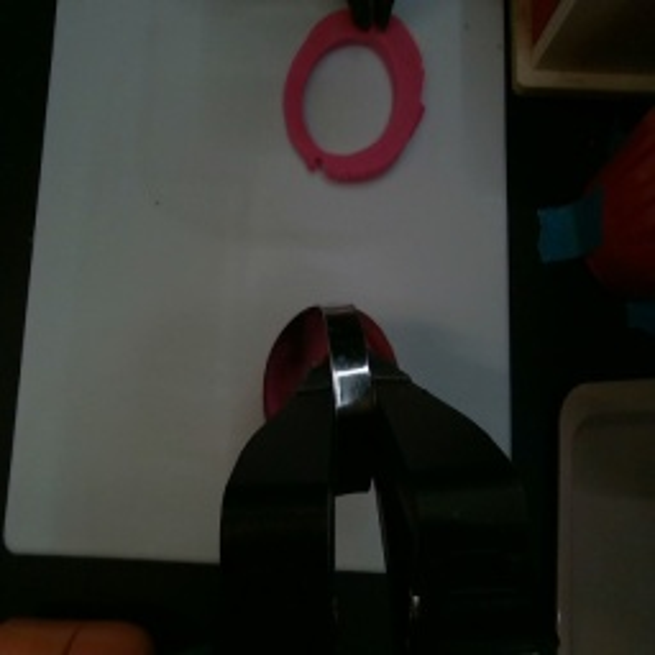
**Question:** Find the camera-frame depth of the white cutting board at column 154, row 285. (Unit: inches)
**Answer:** ~8.2in

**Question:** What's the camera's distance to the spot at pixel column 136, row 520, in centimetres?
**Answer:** ~19.7cm

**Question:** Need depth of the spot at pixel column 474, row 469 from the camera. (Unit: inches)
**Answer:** ~2.9in

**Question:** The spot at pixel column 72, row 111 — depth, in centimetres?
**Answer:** ~21.8cm

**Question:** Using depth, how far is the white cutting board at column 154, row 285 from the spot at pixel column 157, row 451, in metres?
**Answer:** ~0.064m

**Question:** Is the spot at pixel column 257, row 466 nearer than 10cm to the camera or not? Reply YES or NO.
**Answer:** YES

